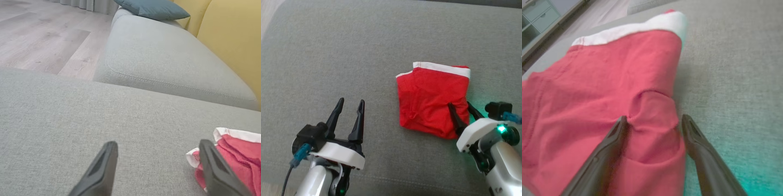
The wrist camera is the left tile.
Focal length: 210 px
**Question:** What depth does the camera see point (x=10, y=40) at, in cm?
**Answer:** 166.6 cm.

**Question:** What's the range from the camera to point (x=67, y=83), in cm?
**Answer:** 42.2 cm.

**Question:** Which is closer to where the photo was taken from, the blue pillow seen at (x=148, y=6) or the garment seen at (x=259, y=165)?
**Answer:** The garment.

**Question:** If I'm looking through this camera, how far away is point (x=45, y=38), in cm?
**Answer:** 187.9 cm.

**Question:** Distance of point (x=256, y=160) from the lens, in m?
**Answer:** 0.198 m.

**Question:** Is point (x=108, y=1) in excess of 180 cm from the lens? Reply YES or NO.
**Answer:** YES.

